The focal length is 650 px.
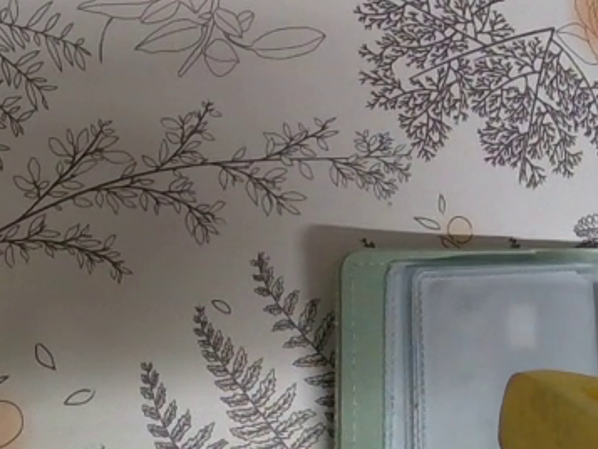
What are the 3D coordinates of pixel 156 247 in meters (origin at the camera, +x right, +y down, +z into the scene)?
(-0.034, 0.006, 0.157)

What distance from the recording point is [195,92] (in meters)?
0.16

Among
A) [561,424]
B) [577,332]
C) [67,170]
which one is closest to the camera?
[561,424]

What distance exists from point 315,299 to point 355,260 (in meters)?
0.02

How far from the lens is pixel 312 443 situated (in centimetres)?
16.6

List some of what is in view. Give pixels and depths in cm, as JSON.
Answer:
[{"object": "sage-green bi-fold wallet", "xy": [511, 342], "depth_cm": 17.3}]

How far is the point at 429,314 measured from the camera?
166 millimetres

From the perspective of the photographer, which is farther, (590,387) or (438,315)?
(438,315)

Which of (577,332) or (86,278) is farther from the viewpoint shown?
(577,332)

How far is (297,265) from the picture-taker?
16.8cm

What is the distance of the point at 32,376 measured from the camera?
5.76 inches

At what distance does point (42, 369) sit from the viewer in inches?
5.79

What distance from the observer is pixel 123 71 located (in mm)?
156

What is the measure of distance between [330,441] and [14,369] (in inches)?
3.07

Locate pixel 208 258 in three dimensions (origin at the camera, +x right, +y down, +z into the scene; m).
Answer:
(-0.022, 0.008, 0.160)

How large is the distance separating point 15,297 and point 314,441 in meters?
0.08

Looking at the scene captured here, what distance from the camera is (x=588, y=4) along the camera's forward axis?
20.1 cm
